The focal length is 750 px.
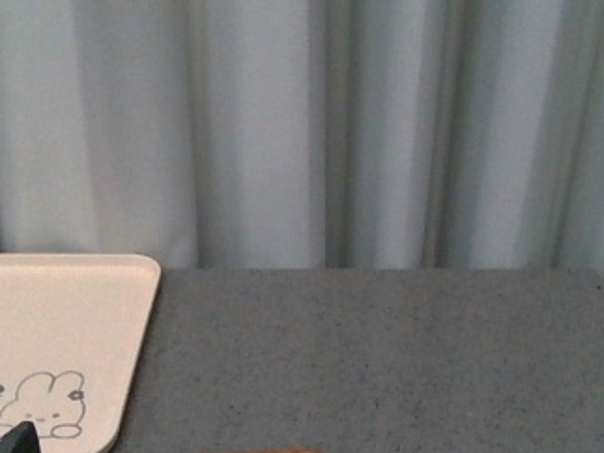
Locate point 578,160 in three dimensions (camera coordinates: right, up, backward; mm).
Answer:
(255, 61, -702)

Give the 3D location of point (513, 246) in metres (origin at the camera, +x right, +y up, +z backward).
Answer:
(0.198, -0.019, -0.709)

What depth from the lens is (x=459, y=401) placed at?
53.2cm

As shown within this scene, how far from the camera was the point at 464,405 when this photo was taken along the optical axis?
52.8 centimetres

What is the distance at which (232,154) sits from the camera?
26.28 inches

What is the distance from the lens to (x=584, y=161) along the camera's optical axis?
0.703 metres

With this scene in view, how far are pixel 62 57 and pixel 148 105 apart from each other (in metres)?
0.078

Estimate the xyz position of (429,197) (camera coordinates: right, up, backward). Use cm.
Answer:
(11.7, 2.6, -69.8)

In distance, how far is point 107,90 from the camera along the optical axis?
24.04 inches

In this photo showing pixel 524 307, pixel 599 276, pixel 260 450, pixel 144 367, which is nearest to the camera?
pixel 260 450

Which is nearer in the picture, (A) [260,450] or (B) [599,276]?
(A) [260,450]

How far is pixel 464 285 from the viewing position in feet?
2.249

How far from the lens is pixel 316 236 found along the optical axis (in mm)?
697

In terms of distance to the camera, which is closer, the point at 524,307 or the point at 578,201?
the point at 524,307

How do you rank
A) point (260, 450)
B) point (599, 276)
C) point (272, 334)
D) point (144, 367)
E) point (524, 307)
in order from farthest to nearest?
point (599, 276) > point (524, 307) > point (272, 334) > point (144, 367) > point (260, 450)

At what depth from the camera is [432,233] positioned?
72.2cm

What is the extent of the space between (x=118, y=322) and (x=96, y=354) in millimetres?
44

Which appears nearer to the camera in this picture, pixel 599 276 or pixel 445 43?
pixel 445 43

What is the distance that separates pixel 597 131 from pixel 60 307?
0.503 m

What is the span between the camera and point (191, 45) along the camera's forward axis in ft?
2.054

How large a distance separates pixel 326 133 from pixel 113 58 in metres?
0.191

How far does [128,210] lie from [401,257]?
0.846 feet

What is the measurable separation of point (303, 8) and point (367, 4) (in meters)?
0.062
